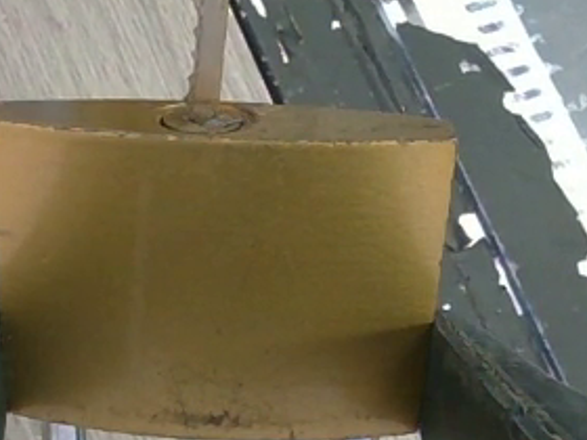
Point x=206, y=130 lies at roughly 0.123 m from the camera.
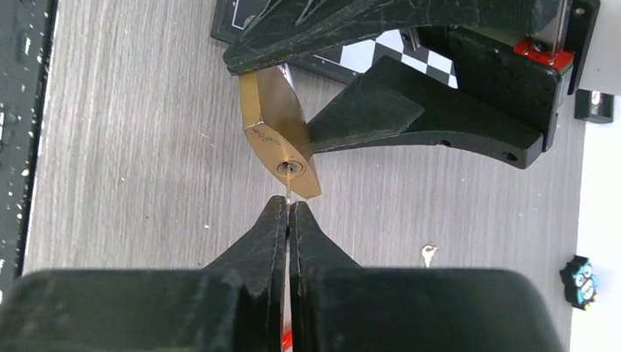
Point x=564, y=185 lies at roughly 0.572 m from the camera.
